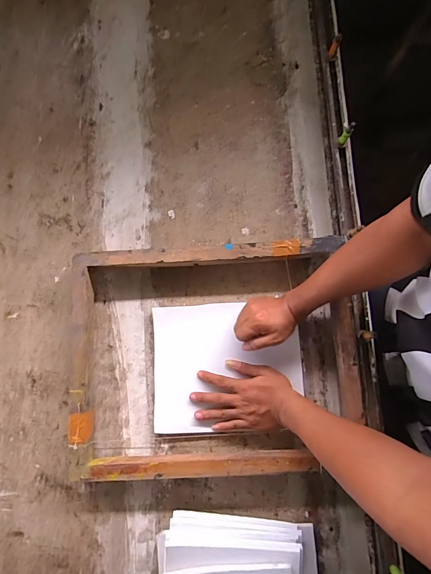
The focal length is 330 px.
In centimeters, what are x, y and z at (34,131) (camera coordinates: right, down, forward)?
(-38.2, -32.7, 69.4)

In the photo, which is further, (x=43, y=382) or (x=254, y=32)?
(x=254, y=32)

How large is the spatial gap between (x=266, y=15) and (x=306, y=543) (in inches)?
39.61

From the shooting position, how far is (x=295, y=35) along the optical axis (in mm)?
711

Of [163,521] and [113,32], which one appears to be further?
[113,32]

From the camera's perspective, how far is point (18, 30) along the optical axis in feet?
2.280

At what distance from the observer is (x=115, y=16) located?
2.359ft

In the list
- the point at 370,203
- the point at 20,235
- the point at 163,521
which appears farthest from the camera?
the point at 370,203

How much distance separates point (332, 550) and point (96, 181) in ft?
2.651

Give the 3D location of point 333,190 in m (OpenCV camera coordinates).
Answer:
(0.230, -0.189, 0.667)

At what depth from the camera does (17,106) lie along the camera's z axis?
69.2 centimetres

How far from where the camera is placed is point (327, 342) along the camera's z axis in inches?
24.59

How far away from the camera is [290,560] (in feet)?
1.624

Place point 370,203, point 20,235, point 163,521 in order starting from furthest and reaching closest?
point 370,203 > point 20,235 > point 163,521

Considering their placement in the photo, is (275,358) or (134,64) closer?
(275,358)

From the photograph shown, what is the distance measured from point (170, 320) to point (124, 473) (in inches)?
10.74

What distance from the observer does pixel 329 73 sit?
0.662 m

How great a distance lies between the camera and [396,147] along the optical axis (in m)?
1.312

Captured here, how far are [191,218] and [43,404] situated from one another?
45.9 cm

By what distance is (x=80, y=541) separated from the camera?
0.578m

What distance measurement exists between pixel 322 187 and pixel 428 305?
1.084ft

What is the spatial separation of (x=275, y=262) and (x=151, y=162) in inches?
12.82

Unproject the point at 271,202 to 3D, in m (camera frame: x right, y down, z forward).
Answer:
(0.110, -0.169, 0.675)
